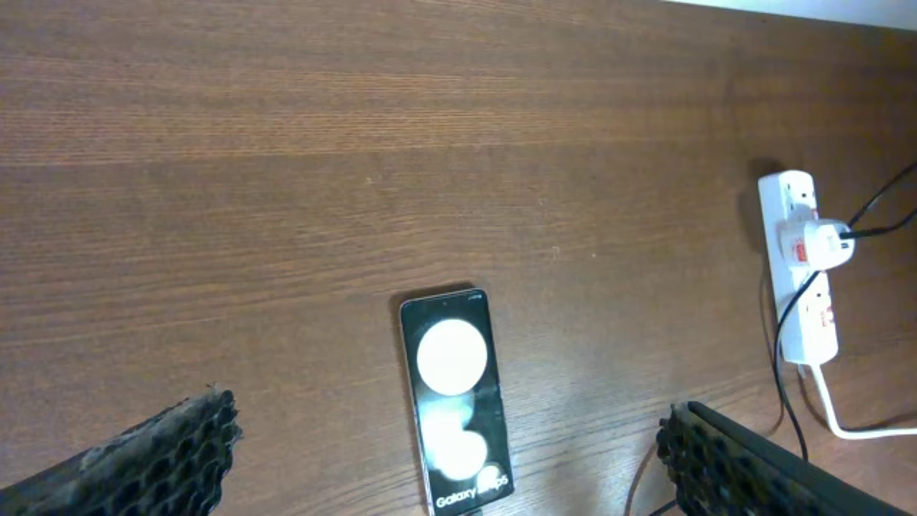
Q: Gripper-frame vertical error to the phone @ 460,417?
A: Down by 19.0 cm.
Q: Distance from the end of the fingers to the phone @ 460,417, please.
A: 27.0 cm.
